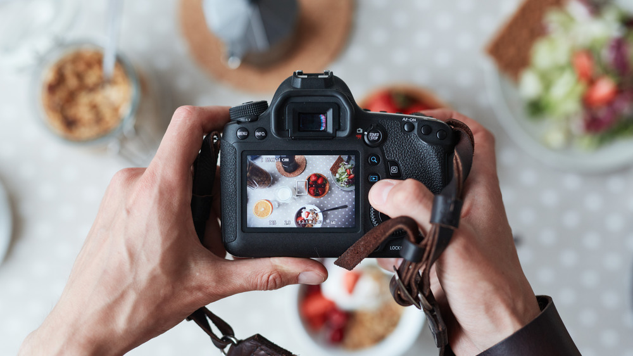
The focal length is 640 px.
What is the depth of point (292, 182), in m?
0.406
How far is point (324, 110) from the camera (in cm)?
40.7
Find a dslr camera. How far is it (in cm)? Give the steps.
Position in the image: (319, 168)
Edge pixels: (222, 198), (452, 130)
Span in the image = √((452 - 222)² + (198 - 130)²) = 240 px
True span ≈ 15.3 cm
Depth = focal length · true span / span in the image = 640 · 15.3 / 240 = 40.8 cm
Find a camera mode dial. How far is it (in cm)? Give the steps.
Position in the image: (248, 111)
Edge pixels: (230, 116), (268, 105)
Span in the image = √((268 - 230)² + (116 - 105)²) = 40 px
True span ≈ 2.5 cm
Depth = focal length · true span / span in the image = 640 · 2.5 / 40 = 40.0 cm
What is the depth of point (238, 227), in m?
0.409
